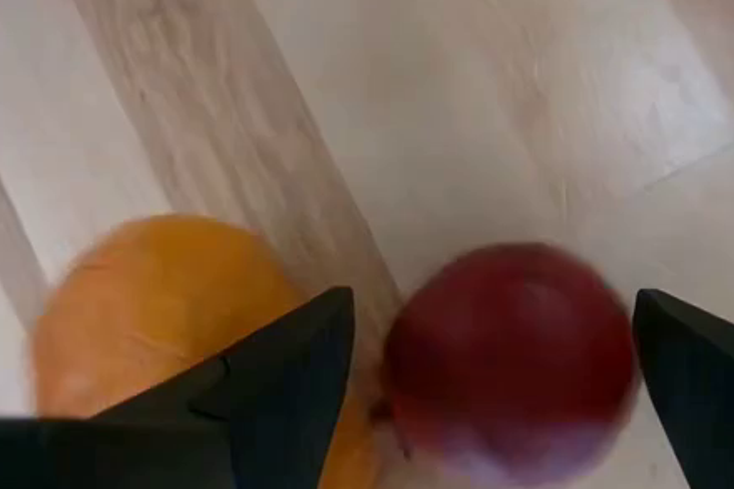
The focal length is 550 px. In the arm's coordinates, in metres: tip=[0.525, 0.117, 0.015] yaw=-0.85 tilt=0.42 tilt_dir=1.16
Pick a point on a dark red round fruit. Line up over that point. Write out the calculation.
Dark red round fruit: at (512, 364)
Where the gripper would land: (497, 311)
Gap right in the picture ≈ 0.004 m
Gap up in the picture ≈ -0.008 m
Picture right, in the arm's axes = (cos(yaw), sin(yaw)) = (cos(-0.85), sin(-0.85)) = (0.660, -0.751)
Picture up, in the arm's axes = (-sin(yaw), cos(yaw)) = (0.751, 0.660)
Move = gap right × picture right + gap up × picture up = 0.004 × (0.660, -0.751) + (-0.008) × (0.751, 0.660) = (-0.003, -0.008) m
Target = tip + move = (0.525, 0.117) + (-0.003, -0.008) = (0.522, 0.109) m
Distance to move = √((-0.003)² + (-0.008)²) = 0.009 m
Lined up before the move (within 0.02 m)? 0.009 < 0.02, so yes
